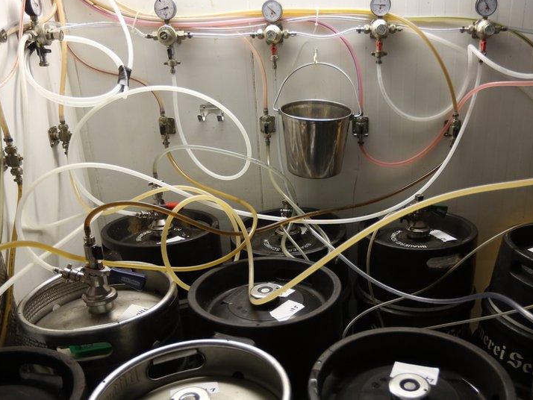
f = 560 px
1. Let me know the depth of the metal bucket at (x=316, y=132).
155 centimetres.
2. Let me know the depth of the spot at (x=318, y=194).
188 centimetres.
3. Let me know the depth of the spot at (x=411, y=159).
180 centimetres.
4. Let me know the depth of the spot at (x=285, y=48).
172 centimetres.
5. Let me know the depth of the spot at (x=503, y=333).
136 centimetres.
